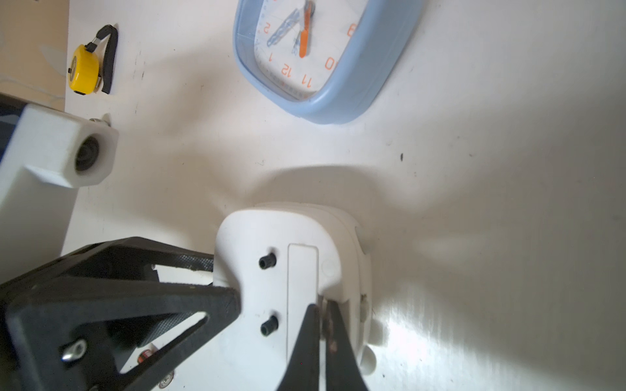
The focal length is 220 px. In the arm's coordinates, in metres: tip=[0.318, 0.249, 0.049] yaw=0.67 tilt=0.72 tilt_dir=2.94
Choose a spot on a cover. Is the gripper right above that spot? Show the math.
Cover: at (302, 270)
Spot straight below the gripper: (351, 288)
Gap right in the picture: about -0.010 m
Gap up in the picture: about 0.016 m
Picture right, in the arm's axes = (cos(yaw), sin(yaw)) = (cos(0.67), sin(0.67)) = (0.784, 0.621)
Picture up, in the arm's axes = (-sin(yaw), cos(yaw)) = (-0.621, 0.784)
Move = gap right * picture right + gap up * picture up = -0.010 * (0.784, 0.621) + 0.016 * (-0.621, 0.784) = (-0.018, 0.006) m
New position = tip + move = (0.318, 0.249) + (-0.018, 0.006) = (0.300, 0.255) m
Length of the move = sqrt((-0.018)^2 + 0.006^2) = 0.019 m
Lined up (within 0.02 m)? 0.019 < 0.02, so yes
